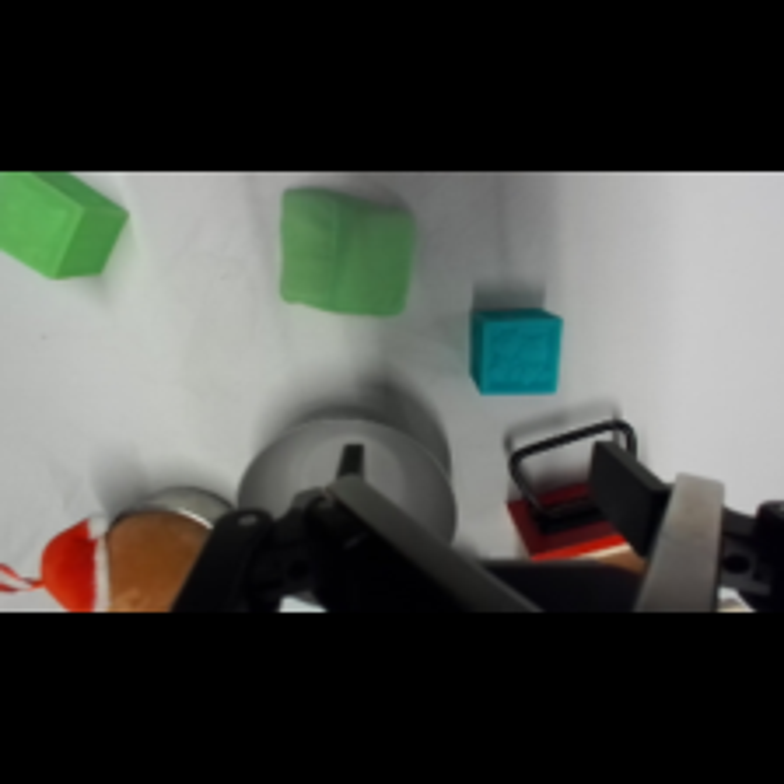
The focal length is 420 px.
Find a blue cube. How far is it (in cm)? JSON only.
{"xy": [516, 351], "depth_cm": 30.1}
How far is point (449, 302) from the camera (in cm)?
33.6
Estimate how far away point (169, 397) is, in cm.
36.1
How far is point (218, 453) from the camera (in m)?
0.377
